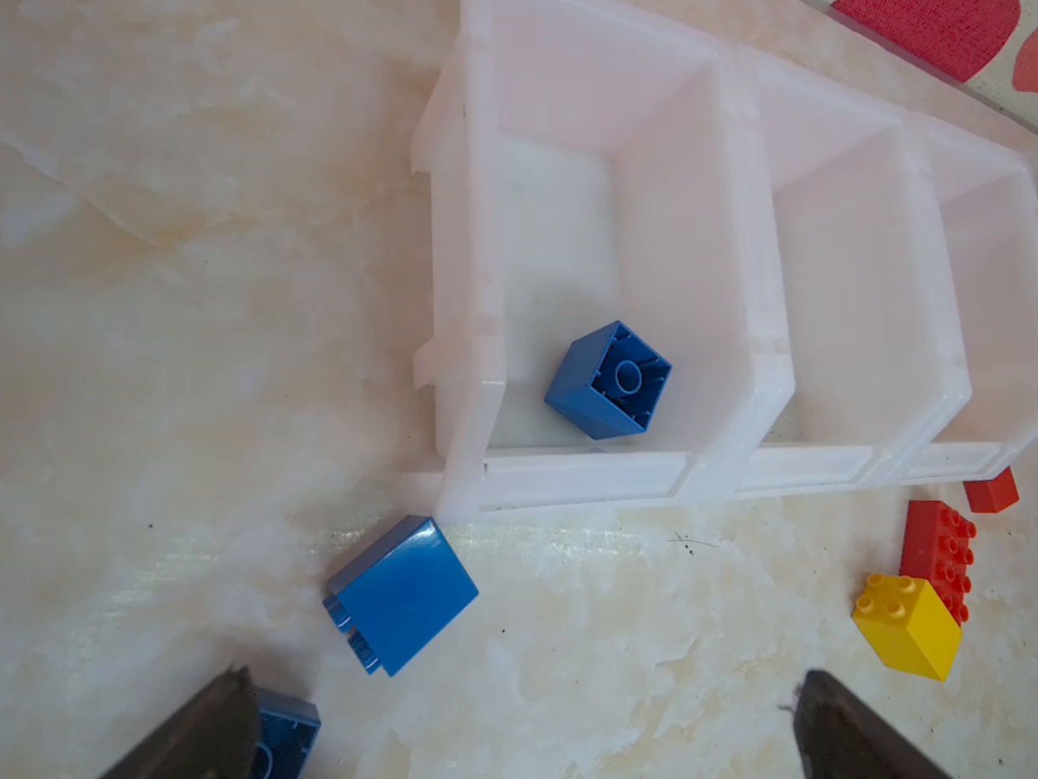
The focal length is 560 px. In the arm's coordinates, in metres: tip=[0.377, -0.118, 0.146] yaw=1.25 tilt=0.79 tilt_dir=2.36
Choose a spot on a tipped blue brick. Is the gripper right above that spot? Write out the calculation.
Tipped blue brick: pixel (402, 595)
Where the gripper would land: (390, 610)
Offset right in the image ≈ 0.005 m
Offset up in the image ≈ 0.004 m
Image right, in the arm's axes = (cos(yaw), sin(yaw)) = (cos(1.25), sin(1.25)) = (0.315, 0.949)
Image up, in the arm's axes = (-sin(yaw), cos(yaw)) = (-0.949, 0.315)
Move = offset right × image right + offset up × image up = 0.005 × (0.315, 0.949) + 0.004 × (-0.949, 0.315) = (-0.002, 0.006) m
Goal = tip + move = (0.377, -0.118) + (-0.002, 0.006) = (0.375, -0.112) m
Length of the move = √((-0.002)² + 0.006²) = 0.006 m
Lined up (within 0.02 m)? 0.006 < 0.02, so yes
